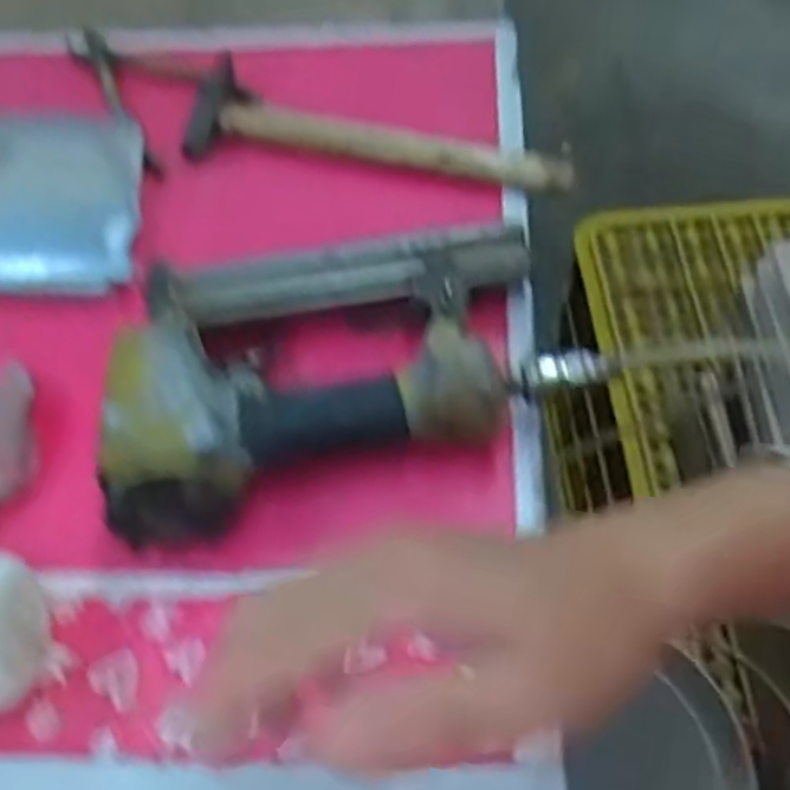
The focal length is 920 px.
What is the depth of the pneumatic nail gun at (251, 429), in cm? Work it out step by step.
Edge pixels: (98, 438), (509, 384)
Physical size across the line of sight ≈ 21.2 cm
Apparent size = √((509 - 98)² + (438 - 384)²) = 415 px
Distance from the camera = focal length × physical size / apparent size = 920 × 21.2 / 415 = 47.0 cm
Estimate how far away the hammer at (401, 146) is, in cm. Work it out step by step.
Edge pixels: (186, 124), (573, 164)
Physical size across the line of sight ≈ 25.0 cm
Apparent size = √((573 - 186)² + (164 - 124)²) = 389 px
Distance from the camera = focal length × physical size / apparent size = 920 × 25.0 / 389 = 59.1 cm
